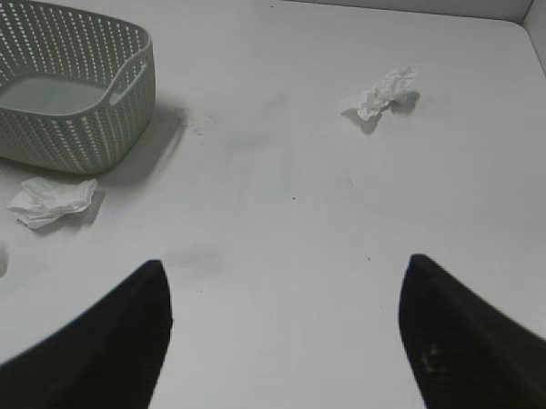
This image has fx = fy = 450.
What is the depth gap between the gripper fingertips and the basket near x=92, y=146, along the approach direction only? About 12.3 inches
If you want to line up with the basket near x=92, y=146, is it a left or a right move? Left
